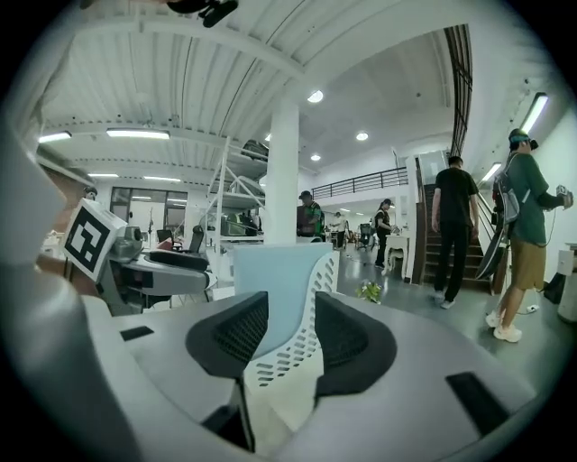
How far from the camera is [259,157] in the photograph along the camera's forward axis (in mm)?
1399

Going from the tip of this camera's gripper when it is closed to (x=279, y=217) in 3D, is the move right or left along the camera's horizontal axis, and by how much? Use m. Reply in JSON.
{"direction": "left", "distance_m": 0.087}

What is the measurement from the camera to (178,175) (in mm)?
3418

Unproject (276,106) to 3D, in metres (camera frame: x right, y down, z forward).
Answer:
(-0.169, -1.445, 1.355)

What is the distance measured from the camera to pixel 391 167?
5.102 meters

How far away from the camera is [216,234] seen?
1.116 metres

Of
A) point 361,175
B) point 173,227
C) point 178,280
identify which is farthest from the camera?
point 361,175

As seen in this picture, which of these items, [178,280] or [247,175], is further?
[247,175]

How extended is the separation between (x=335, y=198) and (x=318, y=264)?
7603mm

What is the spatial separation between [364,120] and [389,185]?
3.001 metres

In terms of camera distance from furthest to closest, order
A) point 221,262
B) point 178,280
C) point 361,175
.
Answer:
point 361,175, point 221,262, point 178,280

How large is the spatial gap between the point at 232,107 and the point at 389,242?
350.8 cm

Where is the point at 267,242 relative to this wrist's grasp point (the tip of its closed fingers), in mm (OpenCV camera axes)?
(-212, 108, 1184)

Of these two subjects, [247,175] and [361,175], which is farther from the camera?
[361,175]

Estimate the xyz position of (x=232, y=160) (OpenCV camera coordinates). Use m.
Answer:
(-0.638, -0.718, 1.356)

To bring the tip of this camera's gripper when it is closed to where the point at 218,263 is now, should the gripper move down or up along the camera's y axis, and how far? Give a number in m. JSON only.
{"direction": "down", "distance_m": 0.279}

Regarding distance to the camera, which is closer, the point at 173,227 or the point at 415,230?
the point at 415,230

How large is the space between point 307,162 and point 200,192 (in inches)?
240.49

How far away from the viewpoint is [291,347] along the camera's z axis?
0.257 m

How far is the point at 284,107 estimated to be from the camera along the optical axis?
1.272 m

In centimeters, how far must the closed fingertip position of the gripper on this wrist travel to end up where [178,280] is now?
12.3

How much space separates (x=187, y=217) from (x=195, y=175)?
1707mm

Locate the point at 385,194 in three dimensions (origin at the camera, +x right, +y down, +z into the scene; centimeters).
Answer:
(422.9, -137.5, 528.4)

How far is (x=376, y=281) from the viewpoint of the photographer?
205.0 cm

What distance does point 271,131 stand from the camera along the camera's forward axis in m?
1.377

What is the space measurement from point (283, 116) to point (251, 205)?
1171 millimetres

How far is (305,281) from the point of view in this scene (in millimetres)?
284
